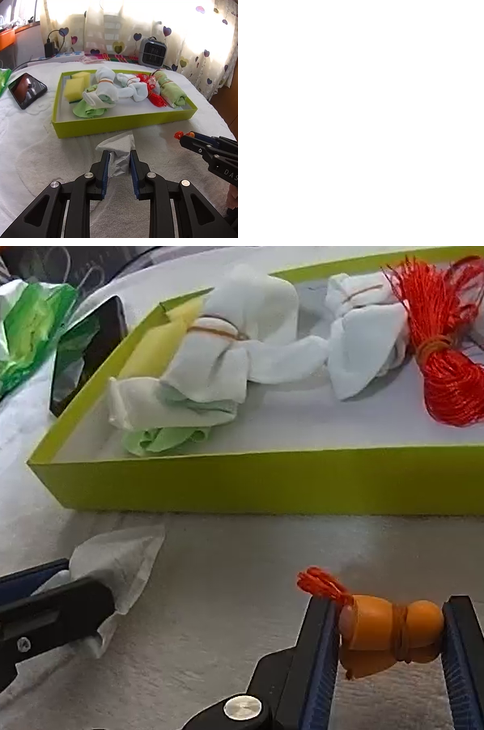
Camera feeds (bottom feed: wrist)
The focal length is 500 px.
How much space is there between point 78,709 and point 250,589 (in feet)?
0.272

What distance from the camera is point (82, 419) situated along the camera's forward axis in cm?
26.7

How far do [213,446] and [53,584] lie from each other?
97 millimetres

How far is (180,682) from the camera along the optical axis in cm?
15.8

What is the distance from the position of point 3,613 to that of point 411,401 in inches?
6.75

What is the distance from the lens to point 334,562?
6.40 inches

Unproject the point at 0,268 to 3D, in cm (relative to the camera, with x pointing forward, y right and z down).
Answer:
(50.5, -30.6, -25.0)

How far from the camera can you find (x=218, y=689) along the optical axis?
150 mm

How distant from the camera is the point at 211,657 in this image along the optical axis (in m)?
0.159

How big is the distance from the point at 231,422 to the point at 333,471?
9.5 centimetres

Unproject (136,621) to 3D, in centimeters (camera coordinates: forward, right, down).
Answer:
(18.5, -4.3, 5.0)

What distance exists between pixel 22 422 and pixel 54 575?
0.251 meters

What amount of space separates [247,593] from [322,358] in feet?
0.342

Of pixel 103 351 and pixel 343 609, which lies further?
pixel 103 351

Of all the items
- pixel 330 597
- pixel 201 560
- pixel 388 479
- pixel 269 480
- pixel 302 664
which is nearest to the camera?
pixel 302 664

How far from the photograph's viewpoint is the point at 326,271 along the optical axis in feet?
0.843

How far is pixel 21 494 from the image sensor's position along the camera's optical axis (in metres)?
0.301

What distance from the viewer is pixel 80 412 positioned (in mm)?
266

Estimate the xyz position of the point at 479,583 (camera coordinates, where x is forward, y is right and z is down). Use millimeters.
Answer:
(133, 69, 29)

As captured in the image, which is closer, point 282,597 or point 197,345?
point 282,597

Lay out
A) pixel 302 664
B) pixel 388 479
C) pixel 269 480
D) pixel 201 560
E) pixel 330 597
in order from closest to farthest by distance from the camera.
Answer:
pixel 302 664
pixel 330 597
pixel 388 479
pixel 269 480
pixel 201 560

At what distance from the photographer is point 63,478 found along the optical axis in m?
0.228

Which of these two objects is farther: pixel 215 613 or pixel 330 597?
pixel 215 613
